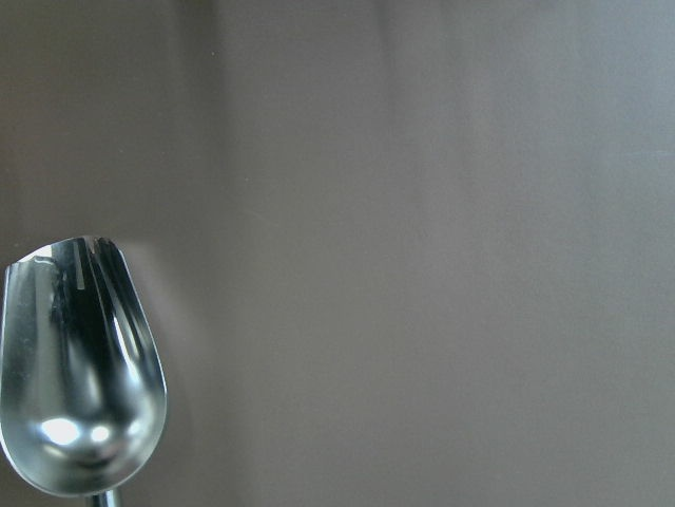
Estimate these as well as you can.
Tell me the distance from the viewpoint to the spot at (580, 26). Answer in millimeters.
312 mm
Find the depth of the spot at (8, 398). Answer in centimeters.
28.3 cm
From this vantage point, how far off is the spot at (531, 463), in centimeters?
33.5 cm
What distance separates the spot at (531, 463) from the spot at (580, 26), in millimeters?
291 mm
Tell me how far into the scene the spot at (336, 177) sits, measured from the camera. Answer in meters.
0.314 m
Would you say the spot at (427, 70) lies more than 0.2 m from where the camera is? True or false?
True
